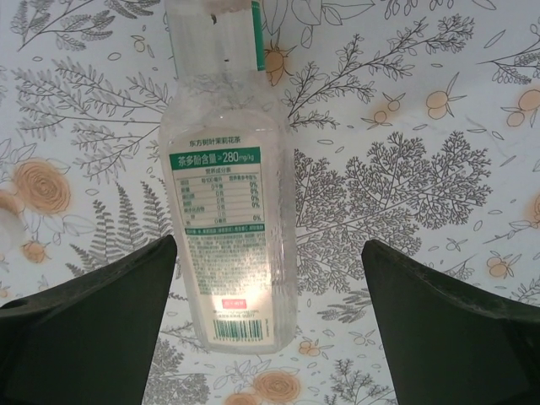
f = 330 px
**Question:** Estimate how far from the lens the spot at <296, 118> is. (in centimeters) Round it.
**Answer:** About 19 centimeters

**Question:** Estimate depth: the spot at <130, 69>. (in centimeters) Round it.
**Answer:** About 19 centimeters

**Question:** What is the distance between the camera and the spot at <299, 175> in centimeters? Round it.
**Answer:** About 20 centimeters

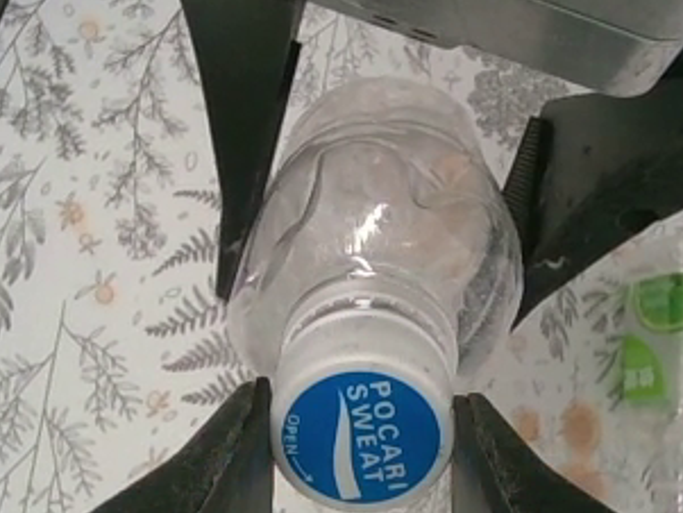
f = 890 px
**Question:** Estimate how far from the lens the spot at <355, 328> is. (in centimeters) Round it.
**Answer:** About 14 centimeters

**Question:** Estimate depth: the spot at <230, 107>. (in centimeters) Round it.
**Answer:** About 18 centimeters

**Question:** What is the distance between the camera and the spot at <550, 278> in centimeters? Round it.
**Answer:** About 20 centimeters

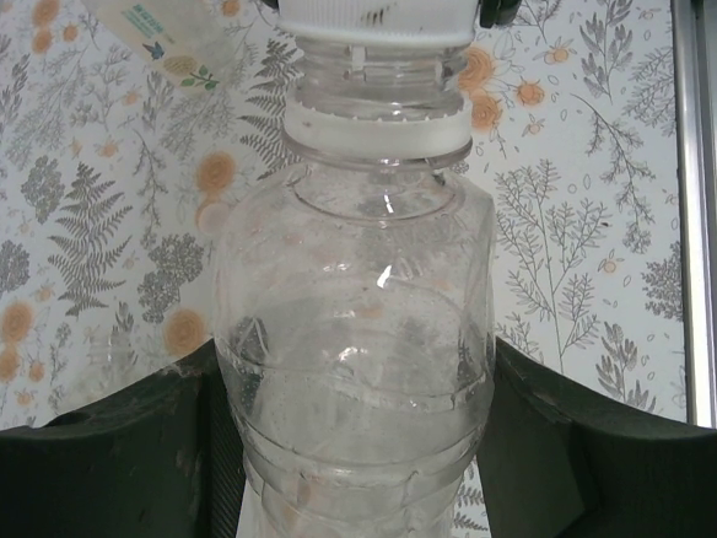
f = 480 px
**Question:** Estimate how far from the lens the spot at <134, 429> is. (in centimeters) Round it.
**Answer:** About 7 centimeters

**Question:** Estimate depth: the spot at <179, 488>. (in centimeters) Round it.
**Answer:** About 8 centimeters

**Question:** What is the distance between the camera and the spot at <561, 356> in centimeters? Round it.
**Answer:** About 33 centimeters

